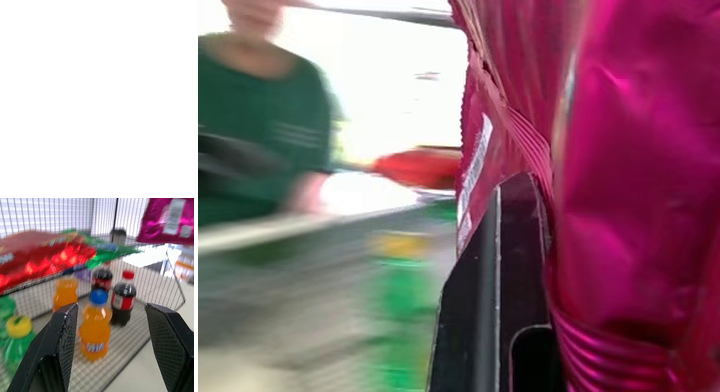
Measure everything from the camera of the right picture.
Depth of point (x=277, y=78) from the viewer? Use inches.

approx. 37.6 in

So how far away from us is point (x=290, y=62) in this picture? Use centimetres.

approx. 97.2 cm

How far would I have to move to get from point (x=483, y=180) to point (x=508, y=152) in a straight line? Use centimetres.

approx. 2.5 cm

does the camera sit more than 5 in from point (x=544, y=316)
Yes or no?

no

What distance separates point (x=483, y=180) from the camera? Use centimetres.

approx. 13.2 cm

